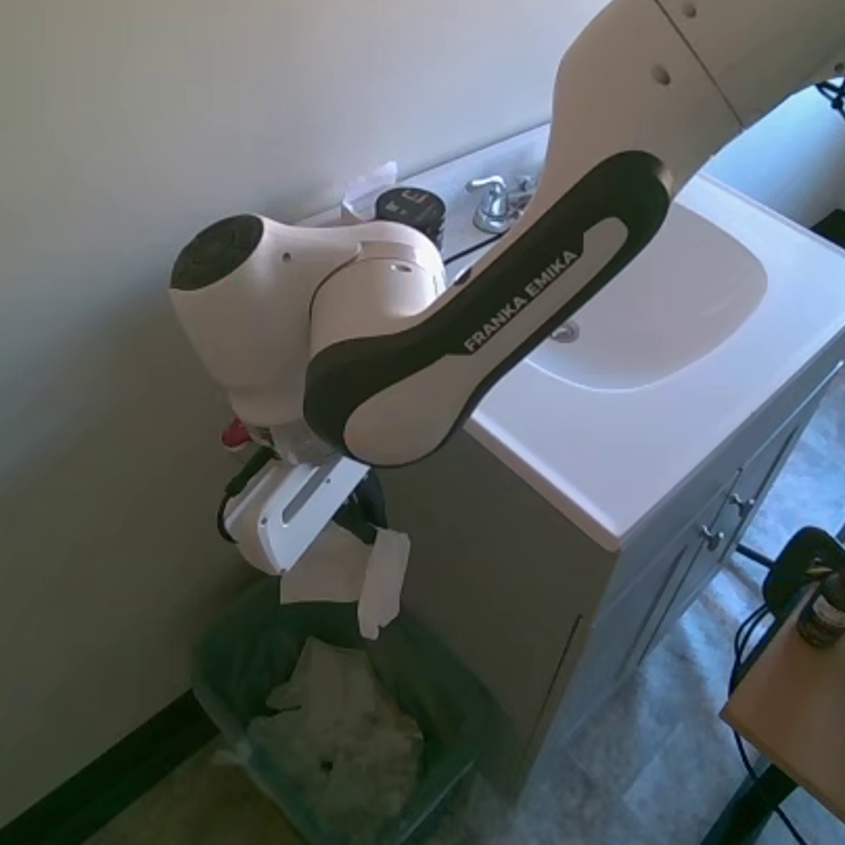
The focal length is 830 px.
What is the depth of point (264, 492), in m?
0.61
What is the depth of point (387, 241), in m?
0.56
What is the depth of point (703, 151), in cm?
48.1
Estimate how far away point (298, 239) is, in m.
0.54
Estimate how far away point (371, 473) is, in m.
0.72
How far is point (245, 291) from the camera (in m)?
0.52
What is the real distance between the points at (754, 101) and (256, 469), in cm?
42.1
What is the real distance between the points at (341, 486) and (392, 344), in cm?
24.4
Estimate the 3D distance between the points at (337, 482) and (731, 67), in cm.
43.0
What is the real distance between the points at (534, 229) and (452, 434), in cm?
14.0
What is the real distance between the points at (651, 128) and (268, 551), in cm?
41.4
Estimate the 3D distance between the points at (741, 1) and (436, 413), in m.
0.28
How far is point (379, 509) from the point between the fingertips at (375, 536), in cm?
4.0
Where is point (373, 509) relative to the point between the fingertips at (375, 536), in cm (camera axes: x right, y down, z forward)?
0.3, -3.2, -3.3
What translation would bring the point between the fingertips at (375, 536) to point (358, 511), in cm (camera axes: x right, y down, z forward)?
-0.7, -3.4, -5.0
